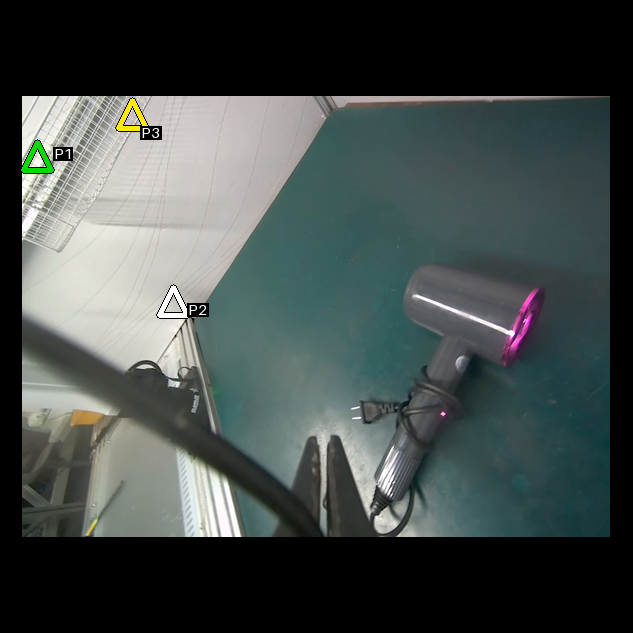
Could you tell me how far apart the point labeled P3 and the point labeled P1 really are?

My estimate is 0.188 m.

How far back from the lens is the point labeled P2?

About 0.772 m.

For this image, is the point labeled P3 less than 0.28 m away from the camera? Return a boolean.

False

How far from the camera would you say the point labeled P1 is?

The depth is 0.474 m.

